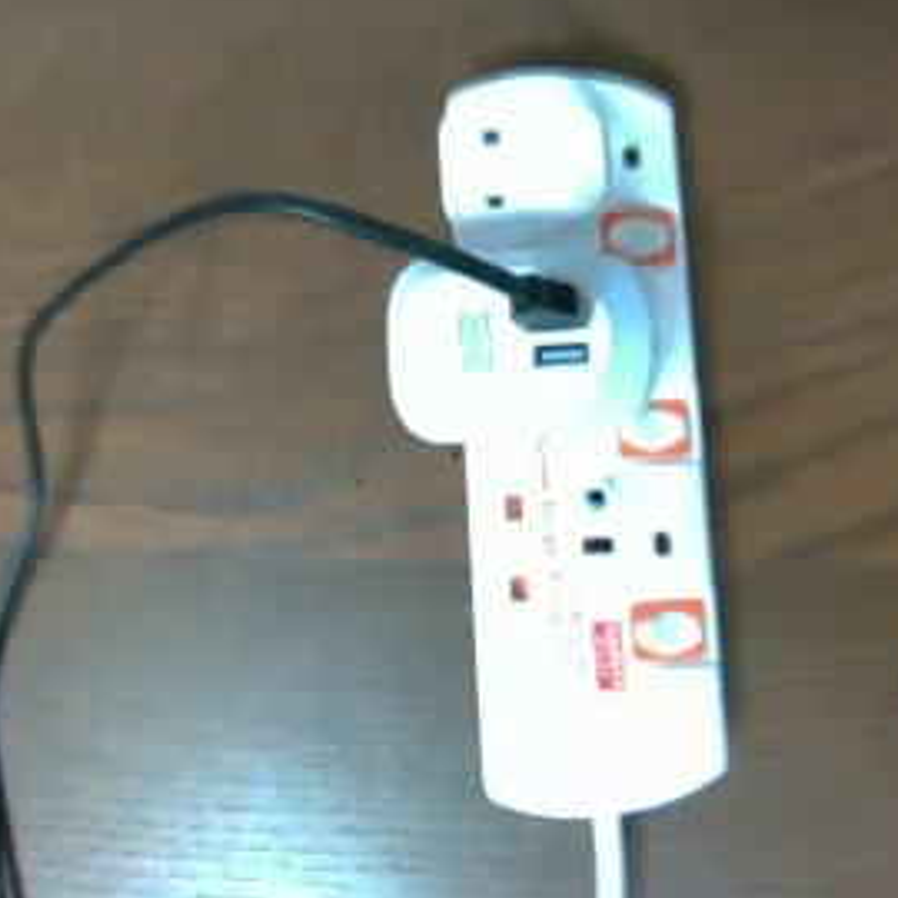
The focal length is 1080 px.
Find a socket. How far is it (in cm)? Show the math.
Pixel: (583, 457)
Edge pixels: (519, 70), (581, 816)
Apparent size = sqrt((581 - 519)^2 + (816 - 70)^2) = 749 px
Physical size: about 21.1 cm
Distance from the camera = focal length * physical size / apparent size = 1080 * 21.1 / 749 = 30.4 cm
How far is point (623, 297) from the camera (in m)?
0.28
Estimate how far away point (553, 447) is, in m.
0.30
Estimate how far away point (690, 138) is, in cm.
33.6
